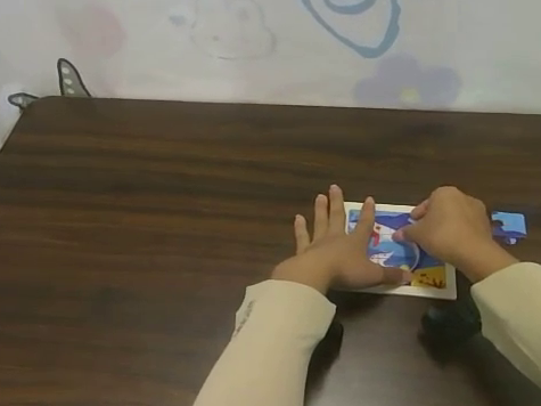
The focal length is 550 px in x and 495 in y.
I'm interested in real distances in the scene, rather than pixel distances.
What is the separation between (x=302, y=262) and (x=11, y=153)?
417 mm

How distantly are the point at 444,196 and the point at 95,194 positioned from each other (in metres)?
0.364

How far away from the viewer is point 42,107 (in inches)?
28.22

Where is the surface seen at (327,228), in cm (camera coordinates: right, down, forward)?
(5.5, 2.7, 52.5)

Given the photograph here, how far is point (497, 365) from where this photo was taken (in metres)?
0.455

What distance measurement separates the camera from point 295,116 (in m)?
0.665

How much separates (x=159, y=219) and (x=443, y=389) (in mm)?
325

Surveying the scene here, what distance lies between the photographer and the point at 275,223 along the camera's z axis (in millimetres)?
555

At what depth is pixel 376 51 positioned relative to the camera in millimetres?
604

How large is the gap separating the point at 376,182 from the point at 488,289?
0.225 meters

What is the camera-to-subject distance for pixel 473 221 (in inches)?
17.80

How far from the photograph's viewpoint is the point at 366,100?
65.7 centimetres

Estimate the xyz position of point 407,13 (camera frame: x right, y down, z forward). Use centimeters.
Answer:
(13.7, -21.0, 56.5)

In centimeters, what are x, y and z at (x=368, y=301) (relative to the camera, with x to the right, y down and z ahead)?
(8.8, 9.9, 49.5)

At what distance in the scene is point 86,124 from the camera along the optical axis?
68.7cm

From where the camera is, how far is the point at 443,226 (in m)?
0.443

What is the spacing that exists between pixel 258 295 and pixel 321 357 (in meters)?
0.111
